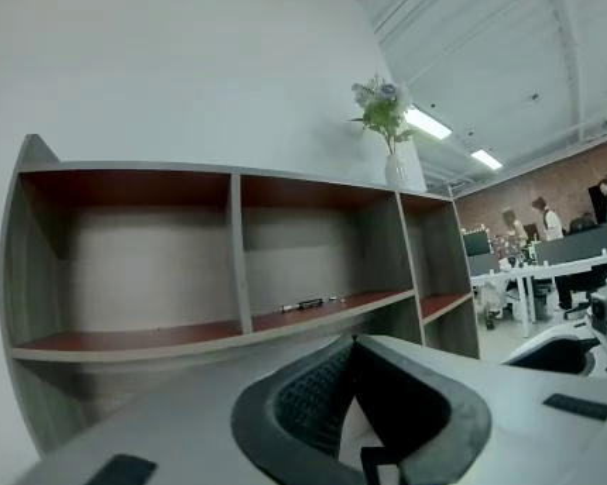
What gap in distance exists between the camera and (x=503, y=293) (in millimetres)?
2257

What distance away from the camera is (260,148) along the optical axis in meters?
0.468

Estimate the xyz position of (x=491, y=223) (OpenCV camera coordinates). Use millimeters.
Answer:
(4542, -447, 3919)

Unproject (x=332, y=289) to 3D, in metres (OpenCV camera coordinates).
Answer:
(0.063, 0.107, 0.471)

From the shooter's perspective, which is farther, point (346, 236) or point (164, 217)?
point (346, 236)

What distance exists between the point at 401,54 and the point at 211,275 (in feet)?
7.884

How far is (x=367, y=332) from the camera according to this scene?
47.4 cm

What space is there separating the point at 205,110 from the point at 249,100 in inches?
4.44

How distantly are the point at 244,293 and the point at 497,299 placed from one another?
3.521 m

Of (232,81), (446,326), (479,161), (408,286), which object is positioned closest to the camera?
(408,286)

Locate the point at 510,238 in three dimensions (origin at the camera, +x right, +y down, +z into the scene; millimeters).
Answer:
(2578, -23, 1911)

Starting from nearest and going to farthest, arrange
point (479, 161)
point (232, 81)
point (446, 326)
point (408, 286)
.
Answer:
point (408, 286), point (232, 81), point (446, 326), point (479, 161)

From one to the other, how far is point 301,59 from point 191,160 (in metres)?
0.513

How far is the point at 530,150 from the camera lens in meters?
2.787

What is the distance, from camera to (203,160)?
0.413 m

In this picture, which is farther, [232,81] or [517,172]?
[517,172]

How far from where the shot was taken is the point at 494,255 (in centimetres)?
192.3

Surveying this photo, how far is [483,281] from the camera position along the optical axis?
1984 millimetres

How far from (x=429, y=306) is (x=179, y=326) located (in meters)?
0.542

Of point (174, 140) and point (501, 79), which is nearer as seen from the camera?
point (174, 140)

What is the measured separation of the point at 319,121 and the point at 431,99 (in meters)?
2.544

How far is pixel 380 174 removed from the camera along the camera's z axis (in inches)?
24.57

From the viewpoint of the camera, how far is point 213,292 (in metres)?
0.378
